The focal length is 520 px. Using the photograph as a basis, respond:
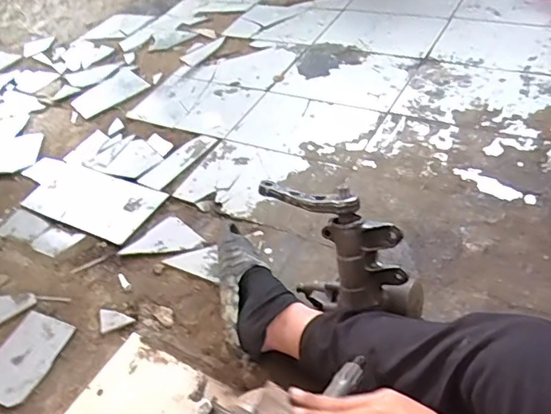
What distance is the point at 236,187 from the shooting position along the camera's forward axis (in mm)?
1288

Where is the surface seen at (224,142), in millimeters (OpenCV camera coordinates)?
(-140, -174, 1410)

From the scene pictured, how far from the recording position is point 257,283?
3.172 ft

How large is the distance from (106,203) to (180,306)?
0.38 metres

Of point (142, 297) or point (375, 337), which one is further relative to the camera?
point (142, 297)

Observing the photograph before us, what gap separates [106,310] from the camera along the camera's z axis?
109.2 centimetres

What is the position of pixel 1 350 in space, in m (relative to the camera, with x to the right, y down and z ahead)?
(-0.549, 0.289, 1.041)

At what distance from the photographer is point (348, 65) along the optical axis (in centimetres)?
157.5

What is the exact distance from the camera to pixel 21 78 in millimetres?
1756

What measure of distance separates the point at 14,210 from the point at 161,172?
38.5 centimetres

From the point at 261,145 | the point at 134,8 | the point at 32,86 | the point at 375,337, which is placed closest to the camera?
the point at 375,337

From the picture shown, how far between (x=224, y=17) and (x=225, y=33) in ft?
0.36

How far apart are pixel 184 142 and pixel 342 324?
809 mm

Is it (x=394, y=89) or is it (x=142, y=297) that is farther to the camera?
(x=394, y=89)

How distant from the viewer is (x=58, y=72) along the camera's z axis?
5.796 feet

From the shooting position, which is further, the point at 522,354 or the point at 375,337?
the point at 375,337

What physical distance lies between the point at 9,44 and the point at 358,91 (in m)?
1.35

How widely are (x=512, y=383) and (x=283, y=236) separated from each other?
26.01 inches

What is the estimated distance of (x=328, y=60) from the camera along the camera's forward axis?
1600 mm

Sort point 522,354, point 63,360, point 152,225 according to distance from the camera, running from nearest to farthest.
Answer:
1. point 522,354
2. point 63,360
3. point 152,225

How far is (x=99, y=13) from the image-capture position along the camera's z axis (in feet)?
6.57

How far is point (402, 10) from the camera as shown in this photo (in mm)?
1708

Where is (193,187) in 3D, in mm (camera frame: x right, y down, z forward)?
(-207, -49, 1313)
